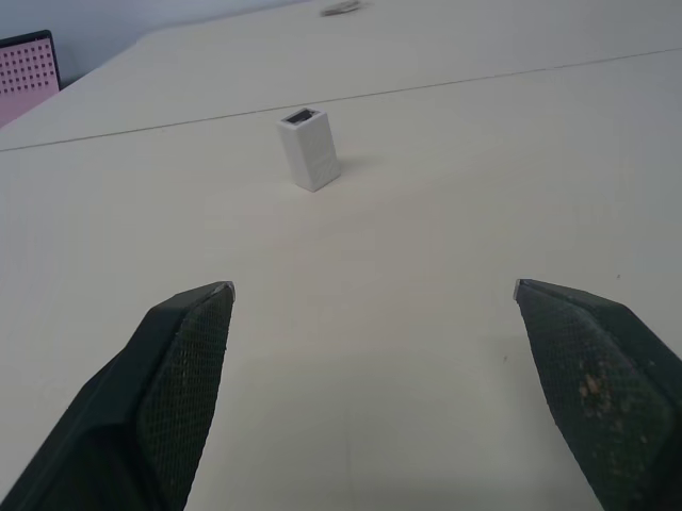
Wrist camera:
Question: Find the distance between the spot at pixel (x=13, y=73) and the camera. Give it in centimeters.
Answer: 77.9

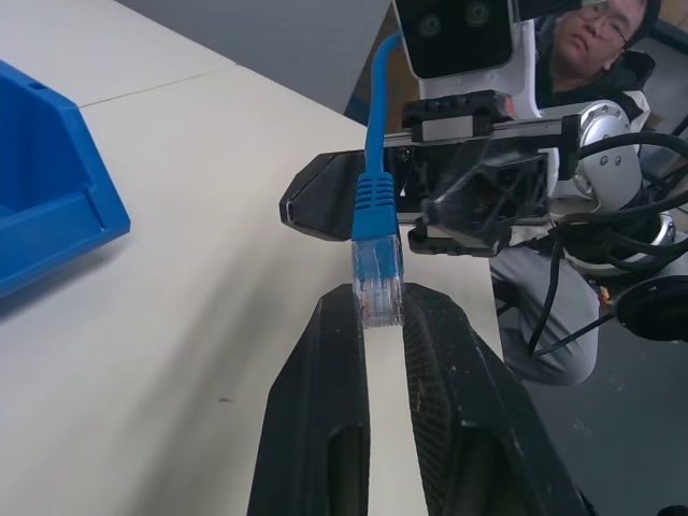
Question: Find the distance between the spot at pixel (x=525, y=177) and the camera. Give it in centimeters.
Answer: 14.2

